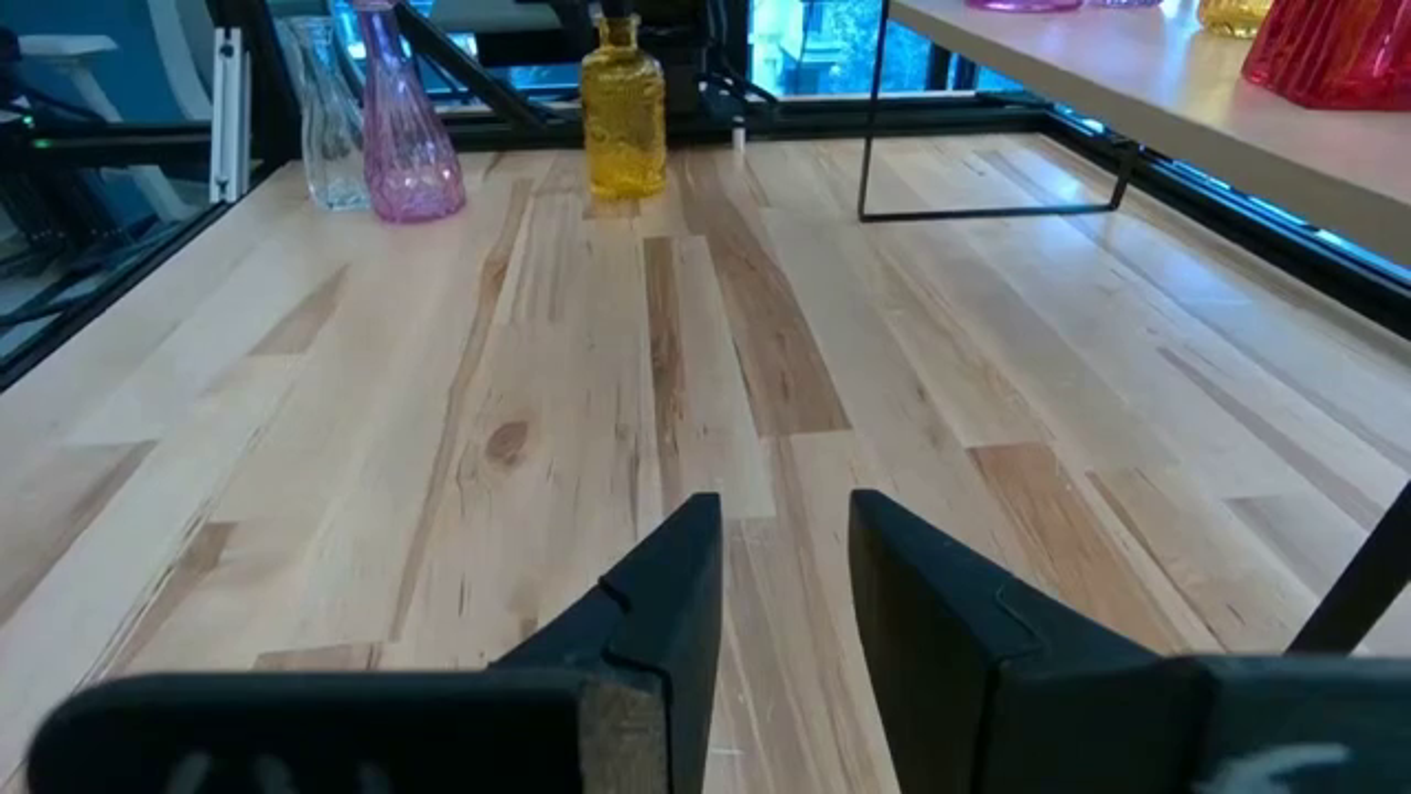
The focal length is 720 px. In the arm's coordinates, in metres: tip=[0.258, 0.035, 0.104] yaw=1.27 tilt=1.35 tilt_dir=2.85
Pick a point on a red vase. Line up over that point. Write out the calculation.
Red vase: at (1330, 56)
Where the gripper would land: below the image
Gap right in the image ≈ 0.172 m
Gap up in the image ≈ 0.154 m
Image right, in the arm's axes = (cos(yaw), sin(yaw)) = (cos(1.27), sin(1.27)) = (0.296, 0.955)
Image up, in the arm's axes = (-sin(yaw), cos(yaw)) = (-0.955, 0.296)
Move = gap right * image right + gap up * image up = 0.172 * (0.296, 0.955) + 0.154 * (-0.955, 0.296) = (-0.096, 0.210) m
New position = tip + move = (0.258, 0.035) + (-0.096, 0.210) = (0.162, 0.245) m
Length of the move = sqrt((-0.096)^2 + 0.210^2) = 0.231 m
Lined up before the move (within 0.02 m)? 0.231 >= 0.02, so no
